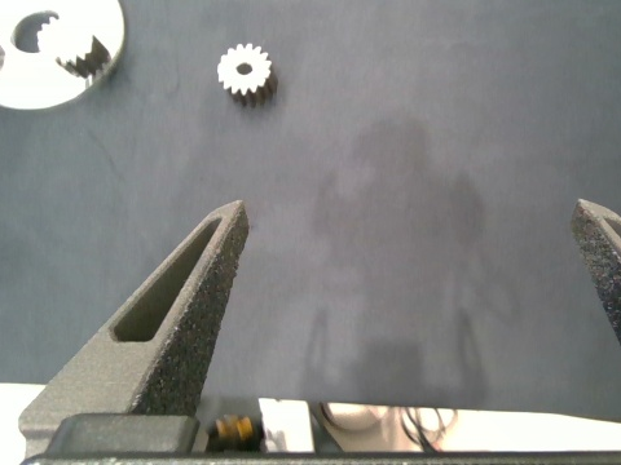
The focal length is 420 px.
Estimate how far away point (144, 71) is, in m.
0.362
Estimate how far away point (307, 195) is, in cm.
33.8
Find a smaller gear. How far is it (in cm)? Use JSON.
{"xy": [249, 79], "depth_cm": 33.2}
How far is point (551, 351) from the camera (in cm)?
31.1
